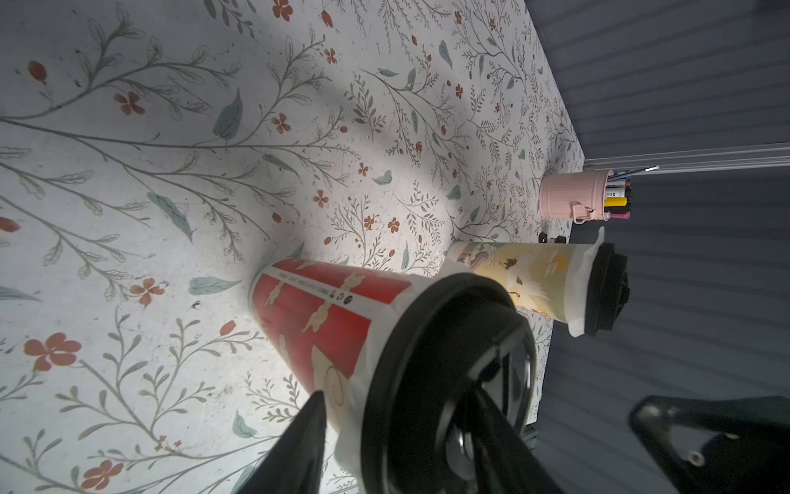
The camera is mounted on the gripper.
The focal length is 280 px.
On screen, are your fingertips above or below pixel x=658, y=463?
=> above
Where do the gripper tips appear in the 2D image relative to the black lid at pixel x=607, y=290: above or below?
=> below
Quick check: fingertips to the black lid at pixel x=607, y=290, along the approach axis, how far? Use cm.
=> around 14.6 centimetres
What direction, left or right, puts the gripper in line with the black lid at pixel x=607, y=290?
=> right
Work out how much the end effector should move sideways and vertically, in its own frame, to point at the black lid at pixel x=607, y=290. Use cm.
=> 19.5 centimetres right, 5.9 centimetres down
